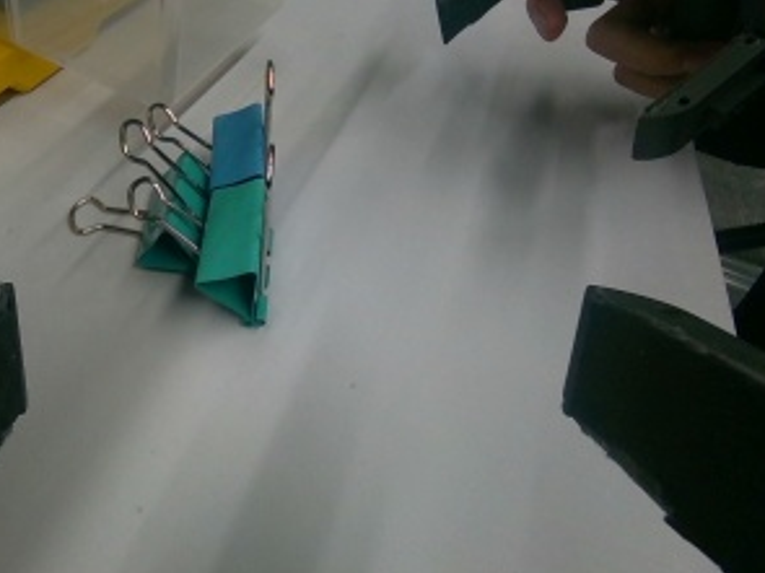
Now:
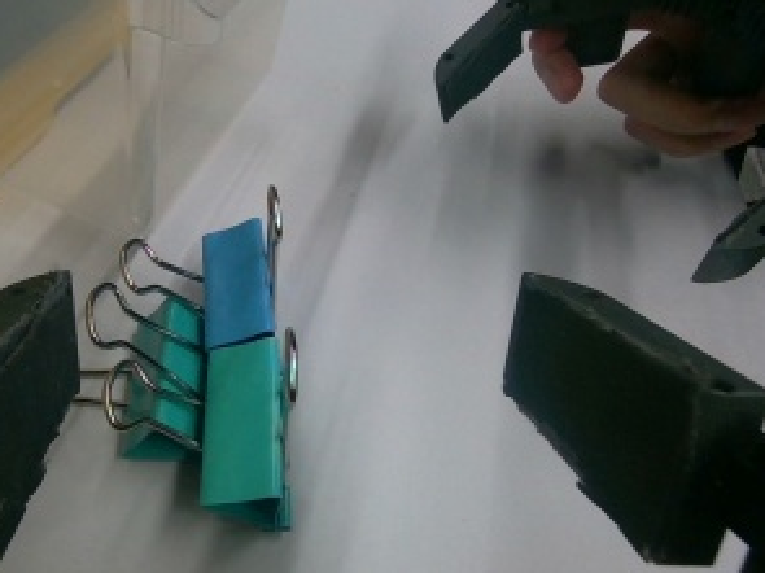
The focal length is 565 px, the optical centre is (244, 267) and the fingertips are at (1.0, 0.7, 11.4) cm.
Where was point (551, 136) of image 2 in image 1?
[542, 93]
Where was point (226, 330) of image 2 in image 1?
[227, 176]
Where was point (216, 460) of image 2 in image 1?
[210, 256]
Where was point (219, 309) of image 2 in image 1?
[222, 164]
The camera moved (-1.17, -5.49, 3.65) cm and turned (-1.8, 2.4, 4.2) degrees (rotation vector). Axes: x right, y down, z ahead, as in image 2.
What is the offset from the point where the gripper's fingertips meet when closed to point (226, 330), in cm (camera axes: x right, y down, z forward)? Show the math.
Match in image 1: (227, 176)
Lens distortion: small
With the camera's turn undone = (227, 176) rotated by (1.8, -2.4, -4.2) degrees = (196, 160)
Shift in y = 160 - 330 = -170 px
Pixels from centre = 160 - 267 = -107 px
Depth = (focal length * move down - pixels from centre * move ahead) / shift = (565 * (-5.49) - (-107) * 3.65) / (-170) = (-3101.85 - (-390.55)) / (-170) = -2711.3 / (-170) = 15.9 cm
Right of the camera = (x - centre x) * depth / focal length = (226 - 244) * 15.9 / 565 = -0.5 cm
Down from the camera = (y - centre y) * depth / focal length = (330 - 267) * 15.9 / 565 = 1.8 cm
Offset = (right, down, depth) - fingertips = (-0.5, 1.8, 15.9) - (1.0, 0.7, 11.4) = (-1.5, 1.1, 4.5) cm
Is that point where the fingertips would close? no
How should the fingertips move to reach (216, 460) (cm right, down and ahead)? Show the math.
Match in image 1: (210, 256)
Lens distortion: small
With the camera's turn undone = (210, 256) rotated by (1.8, -2.4, -4.2) degrees = (185, 242)
Shift in y = 242 - 460 = -218 px
Pixels from centre = 242 - 267 = -25 px
Depth = (focal length * move down - pixels from centre * move ahead) / shift = (565 * (-5.49) - (-25) * 3.65) / (-218) = (-3101.85 - (-91.25)) / (-218) = -3010.6 / (-218) = 13.8 cm
Right of the camera = (x - centre x) * depth / focal length = (216 - 244) * 13.8 / 565 = -0.7 cm
Down from the camera = (y - centre y) * depth / focal length = (460 - 267) * 13.8 / 565 = 4.7 cm
Offset = (right, down, depth) - fingertips = (-0.7, 4.7, 13.8) - (1.0, 0.7, 11.4) = (-1.7, 4.0, 2.4) cm
Is that point where the fingertips would close? no
